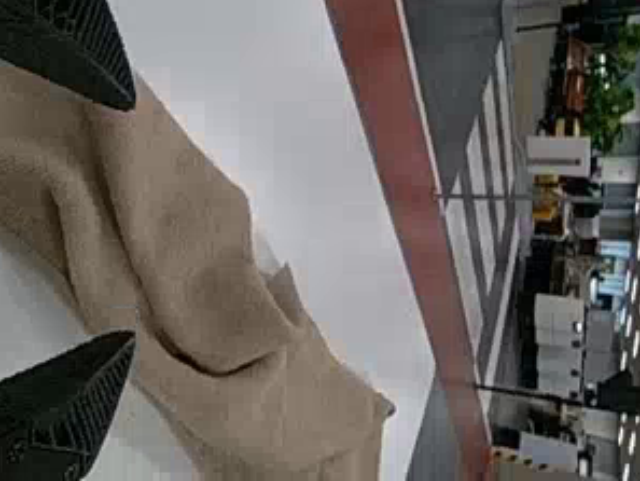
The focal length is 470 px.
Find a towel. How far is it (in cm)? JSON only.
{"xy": [89, 175], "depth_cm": 27.9}
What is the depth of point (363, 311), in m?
0.62
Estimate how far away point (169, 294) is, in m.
0.32
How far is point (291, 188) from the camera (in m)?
0.47
